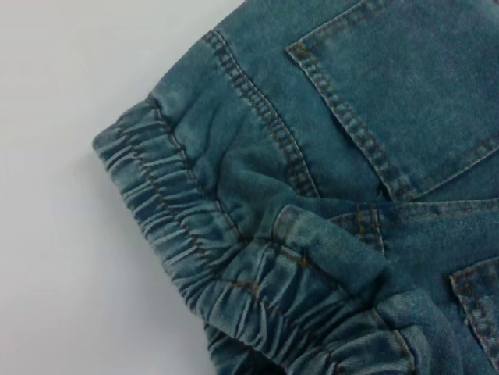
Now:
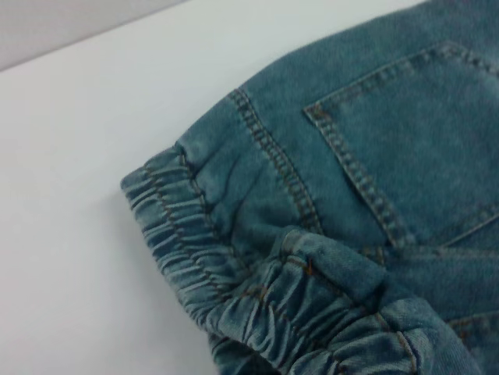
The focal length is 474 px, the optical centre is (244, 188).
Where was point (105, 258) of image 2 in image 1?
[86, 223]
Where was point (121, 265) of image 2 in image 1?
[103, 228]
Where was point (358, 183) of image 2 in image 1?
[347, 126]
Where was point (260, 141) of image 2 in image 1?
[241, 87]
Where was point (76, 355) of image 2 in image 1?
[63, 324]
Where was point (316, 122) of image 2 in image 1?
[300, 62]
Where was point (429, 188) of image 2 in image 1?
[423, 125]
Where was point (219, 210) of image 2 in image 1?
[202, 164]
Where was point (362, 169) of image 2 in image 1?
[351, 110]
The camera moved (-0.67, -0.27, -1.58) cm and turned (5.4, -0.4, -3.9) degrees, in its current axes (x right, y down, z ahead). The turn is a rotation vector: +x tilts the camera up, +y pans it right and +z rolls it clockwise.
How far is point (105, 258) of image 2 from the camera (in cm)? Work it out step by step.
Same point in image 1: (86, 223)
Lens distortion: small
Corrected for the turn = (86, 223) rotated by (-5.4, 0.4, 3.9) degrees = (84, 257)
Parallax in x = 84 - 105 = -21 px
Pixels from centre = 84 - 244 = -160 px
Depth = (focal length * move right - pixels from centre * move ahead) / parallax = (474 * (-0.67) - (-160) * (-1.58)) / (-21) = (-317.58 - 252.8) / (-21) = -570.38 / (-21) = 27.2 cm
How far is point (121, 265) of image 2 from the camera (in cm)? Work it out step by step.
Same point in image 1: (103, 228)
Lens distortion: small
Corrected for the turn = (103, 228) rotated by (-5.4, 0.4, 3.9) degrees = (101, 264)
Parallax in x = 101 - 121 = -20 px
Pixels from centre = 101 - 244 = -143 px
Depth = (focal length * move right - pixels from centre * move ahead) / parallax = (474 * (-0.67) - (-143) * (-1.58)) / (-20) = (-317.58 - 225.94) / (-20) = -543.52 / (-20) = 27.2 cm
